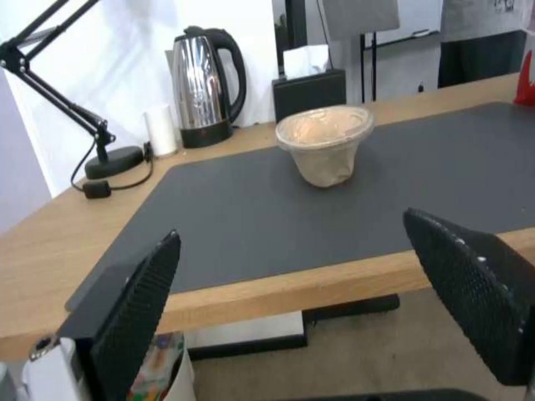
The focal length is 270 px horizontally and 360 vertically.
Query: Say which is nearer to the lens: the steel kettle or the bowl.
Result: The bowl.
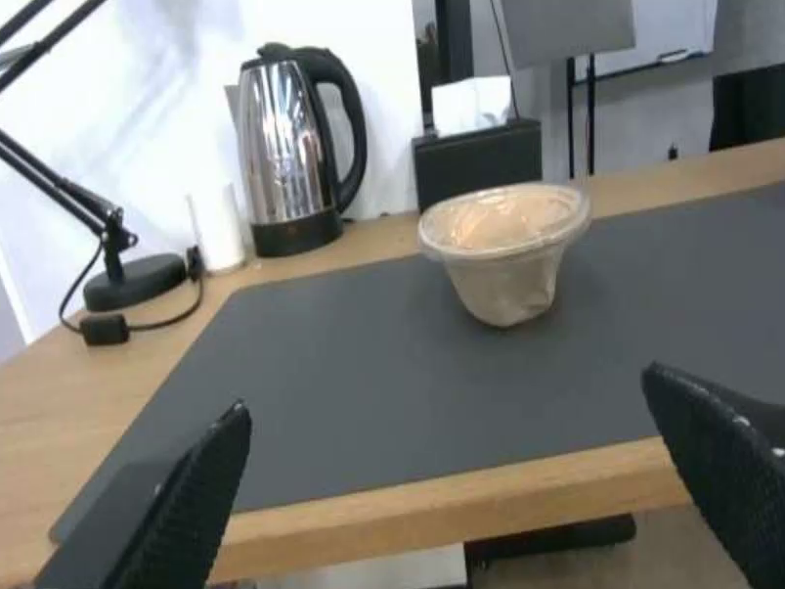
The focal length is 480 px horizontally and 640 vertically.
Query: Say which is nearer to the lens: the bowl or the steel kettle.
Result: The bowl.
